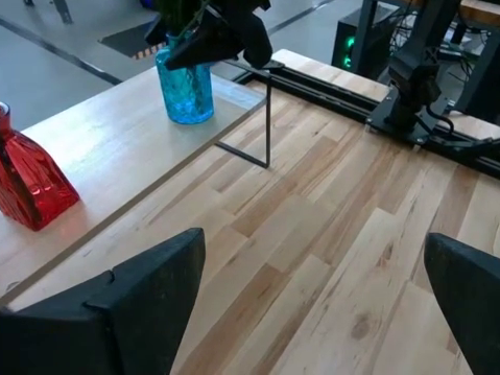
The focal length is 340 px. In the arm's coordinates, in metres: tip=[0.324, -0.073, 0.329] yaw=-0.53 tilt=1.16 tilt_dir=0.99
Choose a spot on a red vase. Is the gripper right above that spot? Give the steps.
Red vase: at (32, 192)
Going straight down, the gripper lands: below the picture
Gap right in the picture ≈ -0.228 m
Gap up in the picture ≈ 0.152 m
Picture right, in the arm's axes = (cos(yaw), sin(yaw)) = (cos(-0.53), sin(-0.53)) = (0.863, -0.506)
Picture up, in the arm's axes = (-sin(yaw), cos(yaw)) = (0.506, 0.863)
Move = gap right * picture right + gap up * picture up = -0.228 * (0.863, -0.506) + 0.152 * (0.506, 0.863) = (-0.120, 0.247) m
New position = tip + move = (0.324, -0.073) + (-0.120, 0.247) = (0.204, 0.174) m
Distance to move = sqrt((-0.120)^2 + 0.247^2) = 0.275 m
Lined up (within 0.02 m)? 0.275 >= 0.02, so no
